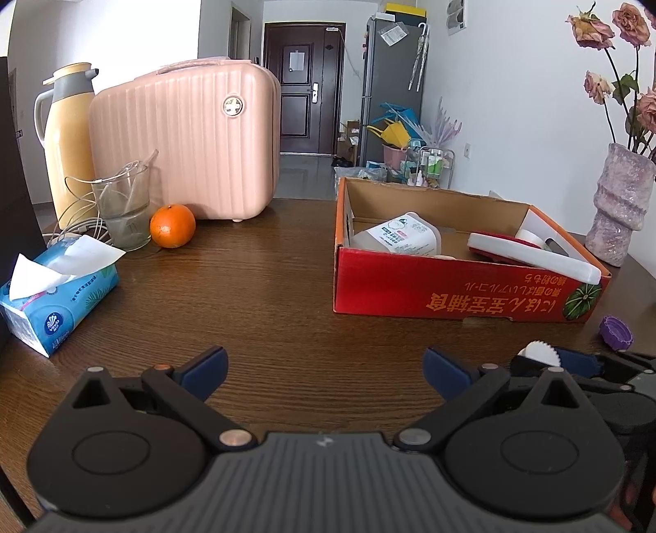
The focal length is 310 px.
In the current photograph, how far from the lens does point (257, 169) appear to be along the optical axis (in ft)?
1.299

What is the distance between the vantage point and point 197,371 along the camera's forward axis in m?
0.104

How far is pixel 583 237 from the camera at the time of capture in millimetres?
535

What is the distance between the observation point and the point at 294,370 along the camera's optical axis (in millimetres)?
228

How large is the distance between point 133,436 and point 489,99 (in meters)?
1.839

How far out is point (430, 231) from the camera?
1.018 ft

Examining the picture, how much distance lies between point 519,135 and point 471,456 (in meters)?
1.469

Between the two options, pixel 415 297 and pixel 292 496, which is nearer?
pixel 292 496

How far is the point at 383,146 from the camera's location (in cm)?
265.2

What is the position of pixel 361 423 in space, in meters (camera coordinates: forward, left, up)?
(0.191, -0.024, -0.102)

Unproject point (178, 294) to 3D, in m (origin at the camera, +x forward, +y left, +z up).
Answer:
(0.298, 0.156, -0.023)

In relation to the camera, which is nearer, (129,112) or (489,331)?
(489,331)

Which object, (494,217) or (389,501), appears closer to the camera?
(389,501)

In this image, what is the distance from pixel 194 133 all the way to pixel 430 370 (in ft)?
1.301

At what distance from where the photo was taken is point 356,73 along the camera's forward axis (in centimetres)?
376.2

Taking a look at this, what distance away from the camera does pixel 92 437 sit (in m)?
0.046

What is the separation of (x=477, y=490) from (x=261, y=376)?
0.661ft
